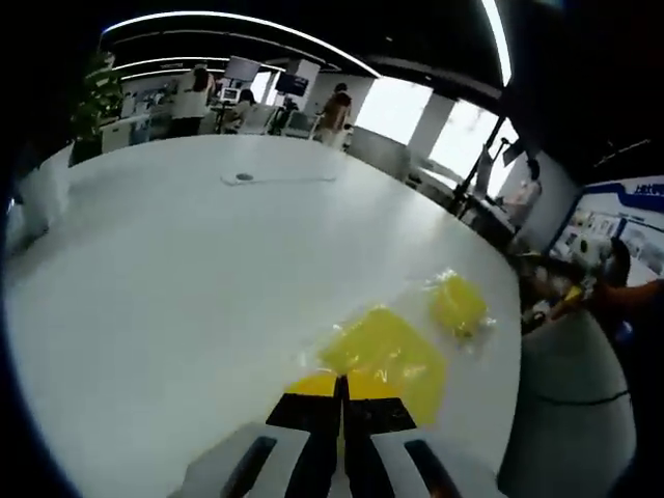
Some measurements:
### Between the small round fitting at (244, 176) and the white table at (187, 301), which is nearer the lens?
the white table

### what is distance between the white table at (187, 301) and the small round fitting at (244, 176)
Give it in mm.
323 millimeters

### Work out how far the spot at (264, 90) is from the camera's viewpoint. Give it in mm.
4074 millimeters

